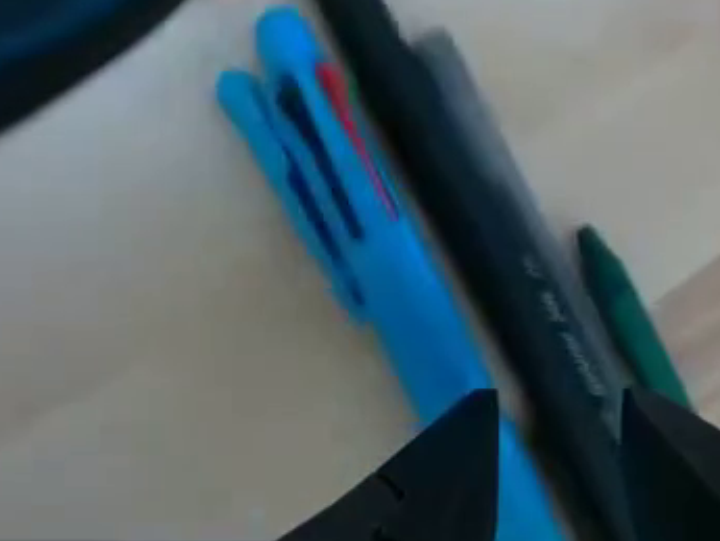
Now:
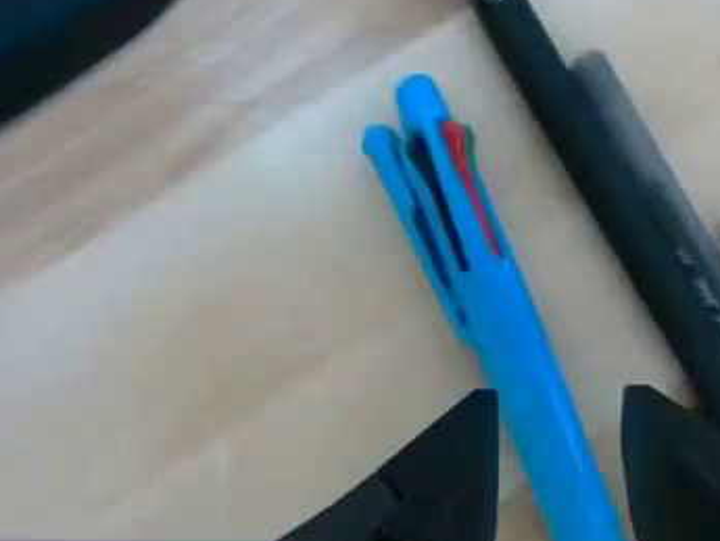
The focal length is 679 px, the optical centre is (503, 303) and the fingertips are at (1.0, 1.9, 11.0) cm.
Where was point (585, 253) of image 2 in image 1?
[426, 255]
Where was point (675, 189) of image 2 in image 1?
[521, 191]
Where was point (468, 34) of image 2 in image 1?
out of view
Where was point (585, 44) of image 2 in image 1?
[428, 22]
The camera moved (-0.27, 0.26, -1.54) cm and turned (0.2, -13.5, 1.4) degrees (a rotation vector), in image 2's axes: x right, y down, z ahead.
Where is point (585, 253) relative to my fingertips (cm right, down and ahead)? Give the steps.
In image 1: (426, 255)
Lens distortion: small
Corrected for the turn = (426, 255) rotated by (-0.2, 13.5, -1.4) degrees = (586, 257)
Disparity in y = 257 - 253 = 4 px, too small to triangulate
Depth ≈ 14.0 cm
Right of the camera = (x - centre x) · depth / focal length = (585 - 503) · 14.0 / 679 = 1.7 cm
Down from the camera = (y - centre y) · depth / focal length = (253 - 303) · 14.0 / 679 = -1.0 cm
From the fingertips = (right, down, depth) - fingertips = (1.7, -1.0, 14.0) - (1.0, 1.9, 11.0) = (0.7, -2.9, 3.0) cm
If I closed now, would that point be between the fingertips? no
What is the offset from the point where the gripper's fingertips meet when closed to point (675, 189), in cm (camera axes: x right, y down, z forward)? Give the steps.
In image 1: (521, 191)
Lens distortion: small
Corrected for the turn = (521, 191) rotated by (-0.2, 13.5, -1.4) degrees = (682, 187)
Disparity in x = 682 - 675 = 7 px, too small to triangulate
Depth ≈ 13.9 cm
Right of the camera = (x - centre x) · depth / focal length = (675 - 503) · 13.9 / 679 = 3.5 cm
Down from the camera = (y - centre y) · depth / focal length = (189 - 303) · 13.9 / 679 = -2.3 cm
From the fingertips = (right, down, depth) - fingertips = (3.5, -2.3, 13.9) - (1.0, 1.9, 11.0) = (2.5, -4.2, 2.9) cm
If I closed now, would that point be between the fingertips? no
